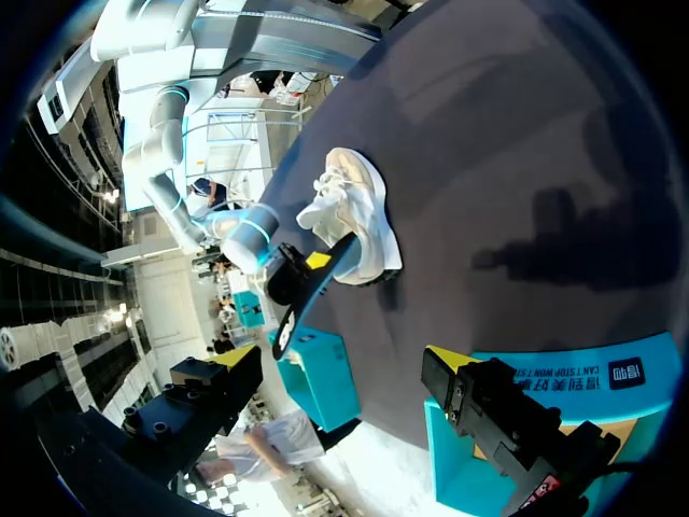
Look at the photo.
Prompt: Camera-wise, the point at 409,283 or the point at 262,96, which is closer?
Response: The point at 409,283

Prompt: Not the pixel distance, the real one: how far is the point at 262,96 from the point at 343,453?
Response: 18.8 feet

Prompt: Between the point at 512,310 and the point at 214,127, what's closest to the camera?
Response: The point at 512,310

